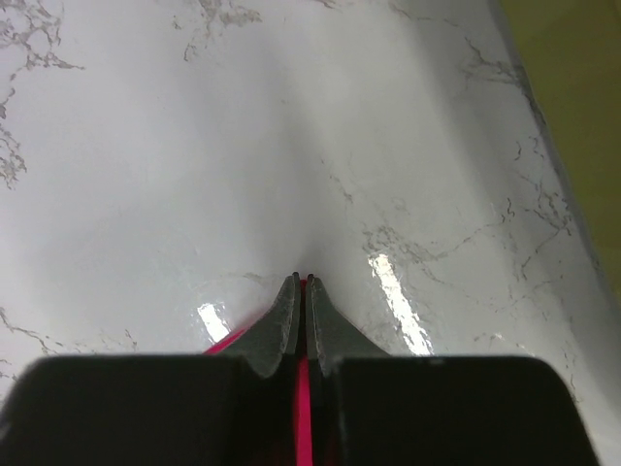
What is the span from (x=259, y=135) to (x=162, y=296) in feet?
0.251

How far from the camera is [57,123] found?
0.149m

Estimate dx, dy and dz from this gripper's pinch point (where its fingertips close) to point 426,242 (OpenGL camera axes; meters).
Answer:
(0.049, 0.017, -0.002)

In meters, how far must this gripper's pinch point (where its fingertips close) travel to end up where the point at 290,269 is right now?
0.009

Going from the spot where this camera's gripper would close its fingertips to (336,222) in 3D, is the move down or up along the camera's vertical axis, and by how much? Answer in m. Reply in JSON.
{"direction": "up", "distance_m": 0.025}

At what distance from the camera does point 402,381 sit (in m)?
0.033

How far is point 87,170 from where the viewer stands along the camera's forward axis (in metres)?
0.151

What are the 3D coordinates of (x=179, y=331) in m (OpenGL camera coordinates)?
(-0.053, -0.040, -0.157)

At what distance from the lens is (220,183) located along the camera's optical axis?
150mm

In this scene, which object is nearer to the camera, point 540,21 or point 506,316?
point 540,21

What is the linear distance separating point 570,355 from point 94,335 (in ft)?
0.648

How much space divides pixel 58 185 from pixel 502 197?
6.97 inches

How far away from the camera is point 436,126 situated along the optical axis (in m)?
0.146

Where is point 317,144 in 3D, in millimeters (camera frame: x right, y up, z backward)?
(4, 35, -148)

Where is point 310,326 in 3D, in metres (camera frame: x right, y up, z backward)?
(0.000, -0.024, -0.096)

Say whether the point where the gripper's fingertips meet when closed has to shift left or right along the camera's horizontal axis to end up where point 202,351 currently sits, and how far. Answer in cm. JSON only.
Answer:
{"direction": "left", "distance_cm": 4.2}

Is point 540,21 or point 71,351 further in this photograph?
point 71,351

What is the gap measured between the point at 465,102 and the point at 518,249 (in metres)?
0.061

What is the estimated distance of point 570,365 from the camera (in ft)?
0.508

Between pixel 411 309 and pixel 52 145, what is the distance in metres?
0.158

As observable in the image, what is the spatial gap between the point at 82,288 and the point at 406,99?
0.151 m

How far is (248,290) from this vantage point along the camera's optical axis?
15.4cm

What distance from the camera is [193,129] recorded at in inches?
5.83

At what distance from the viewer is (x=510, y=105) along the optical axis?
0.145 metres
